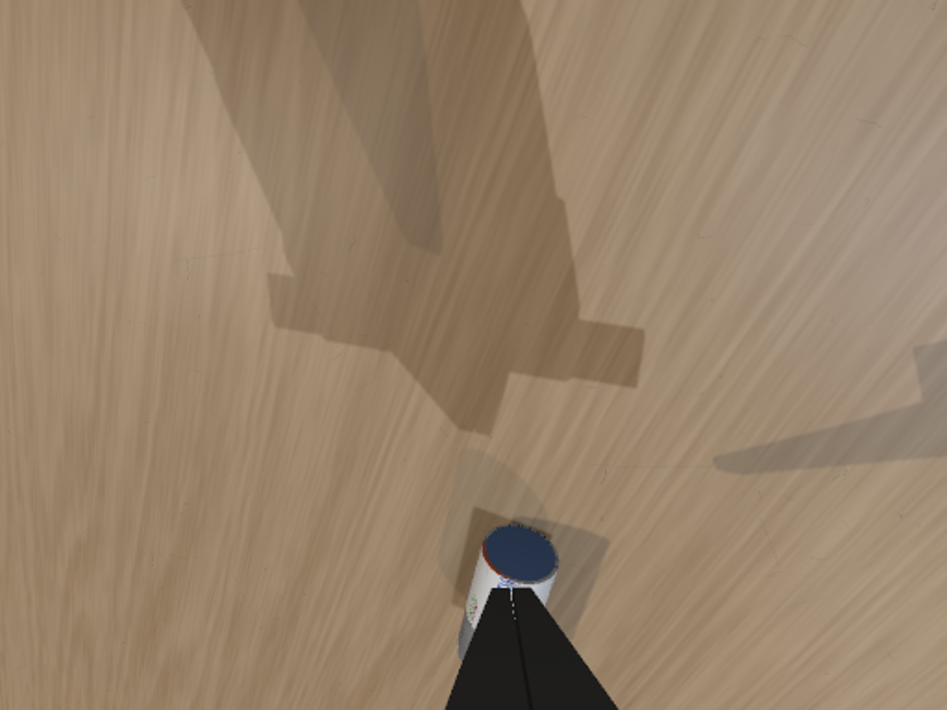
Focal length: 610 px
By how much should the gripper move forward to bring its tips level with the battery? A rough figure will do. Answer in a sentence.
That'd be 46mm.

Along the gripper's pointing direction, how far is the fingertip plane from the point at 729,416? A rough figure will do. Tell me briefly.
30mm more.

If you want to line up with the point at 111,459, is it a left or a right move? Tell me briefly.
Should be left.

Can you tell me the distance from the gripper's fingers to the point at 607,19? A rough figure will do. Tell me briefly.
About 138mm straight-line.

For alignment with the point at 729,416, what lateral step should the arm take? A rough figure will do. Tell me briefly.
Roughly 64mm right.

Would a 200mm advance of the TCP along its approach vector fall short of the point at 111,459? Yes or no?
no

